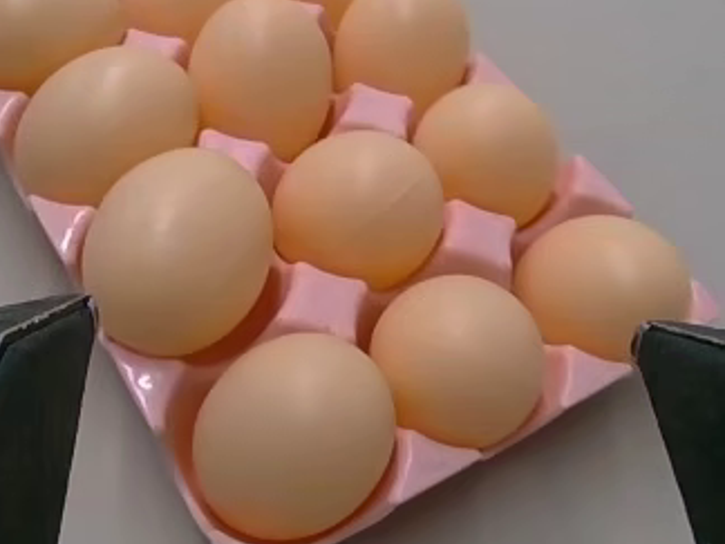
What's the depth to pixel (710, 536)?
[A] 2 cm [B] 9 cm [C] 17 cm [D] 5 cm
B

Give the depth of pixel (34, 388) relative to the camera.
[A] 68 cm [B] 16 cm [C] 33 cm [D] 8 cm
D

What's the length of the vector from pixel (1, 142) to pixel (710, 536)?
[A] 9 cm [B] 39 cm [C] 79 cm [D] 19 cm
D

In terms of distance from the camera, does pixel (330, 36) exceed pixel (39, 397)?
[A] Yes [B] No
A

how much behind pixel (647, 372) is pixel (441, 426)
[A] 8 cm [B] 14 cm
A

what's the real distance pixel (34, 388) to pixel (441, 426)
[A] 6 cm [B] 12 cm [C] 4 cm
B

Depth estimate for pixel (1, 142), please.
[A] 10 cm [B] 15 cm [C] 22 cm [D] 32 cm
C

Judging from the image, how far is pixel (647, 372) from pixel (39, 397)?
[A] 7 cm [B] 9 cm
A

